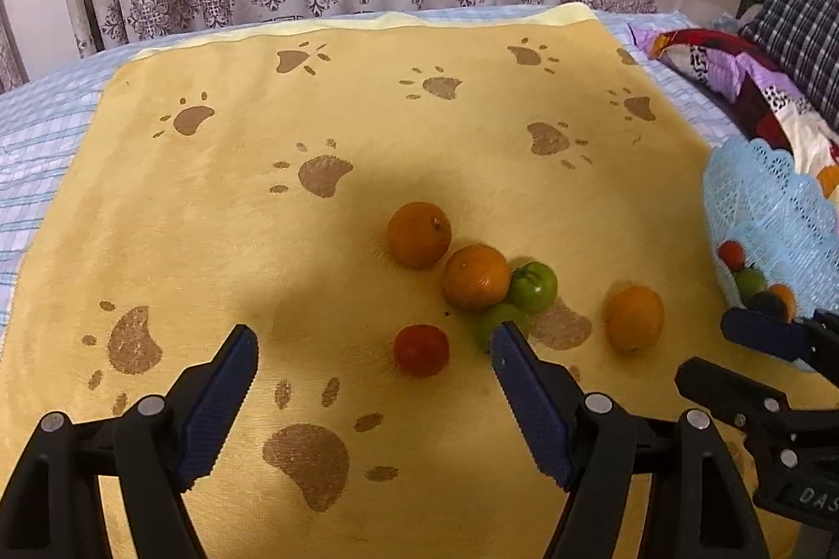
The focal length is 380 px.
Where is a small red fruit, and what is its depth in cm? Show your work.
Pixel: (421, 350)
Edges: (393, 351), (449, 351)
Size in pixels = 449 - 393 = 56 px
Real size ≈ 2.7 cm
Distance = focal length × real size / size in pixels = 380 × 2.7 / 56 = 18.3 cm
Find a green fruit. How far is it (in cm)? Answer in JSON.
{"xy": [533, 284], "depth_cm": 19.2}
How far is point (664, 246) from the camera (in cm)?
22.0
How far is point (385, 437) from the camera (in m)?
0.160
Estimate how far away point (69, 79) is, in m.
0.387
